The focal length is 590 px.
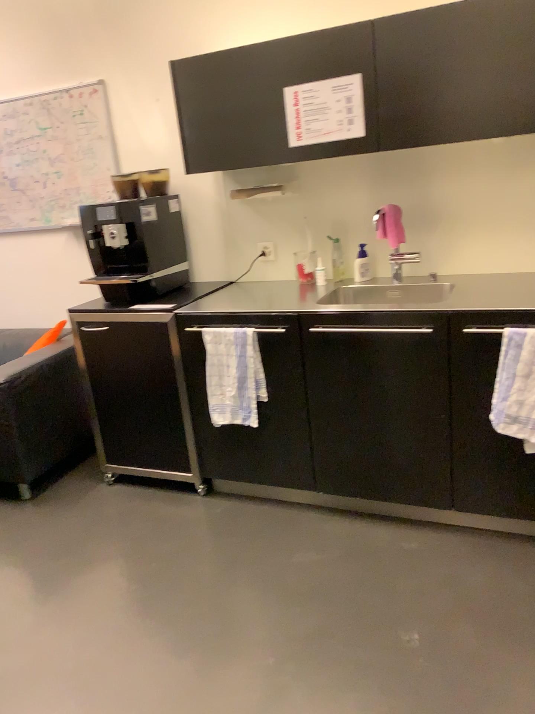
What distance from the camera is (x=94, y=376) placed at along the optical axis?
2805 mm

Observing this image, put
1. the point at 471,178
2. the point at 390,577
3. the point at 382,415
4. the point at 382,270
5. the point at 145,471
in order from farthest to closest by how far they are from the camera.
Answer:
the point at 145,471
the point at 382,270
the point at 471,178
the point at 382,415
the point at 390,577

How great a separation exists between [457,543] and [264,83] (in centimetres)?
191

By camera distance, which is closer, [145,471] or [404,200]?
[404,200]

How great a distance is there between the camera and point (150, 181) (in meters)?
2.87

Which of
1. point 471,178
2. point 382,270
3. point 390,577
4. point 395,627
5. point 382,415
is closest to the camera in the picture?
point 395,627

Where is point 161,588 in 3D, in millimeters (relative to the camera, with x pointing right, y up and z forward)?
(-381, -871, 2152)

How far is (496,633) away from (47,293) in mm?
2921

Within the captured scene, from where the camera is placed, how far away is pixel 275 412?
2.44 meters

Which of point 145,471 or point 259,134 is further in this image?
point 145,471

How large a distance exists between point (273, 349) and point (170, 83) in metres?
1.33

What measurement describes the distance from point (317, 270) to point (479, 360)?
99cm

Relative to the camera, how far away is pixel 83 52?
2955 mm

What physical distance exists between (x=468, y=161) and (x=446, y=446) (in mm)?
1160

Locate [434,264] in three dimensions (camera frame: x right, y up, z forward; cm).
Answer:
(74, 37, 260)

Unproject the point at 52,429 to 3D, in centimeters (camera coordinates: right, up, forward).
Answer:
(-107, -40, 295)

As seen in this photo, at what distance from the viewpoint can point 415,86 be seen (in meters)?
2.09

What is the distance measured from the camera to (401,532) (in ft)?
7.62

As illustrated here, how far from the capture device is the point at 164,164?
298 centimetres

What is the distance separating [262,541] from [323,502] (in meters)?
0.32

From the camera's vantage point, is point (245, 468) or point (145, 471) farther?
point (145, 471)

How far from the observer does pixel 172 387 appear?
8.63 ft

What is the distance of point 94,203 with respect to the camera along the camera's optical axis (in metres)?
2.80
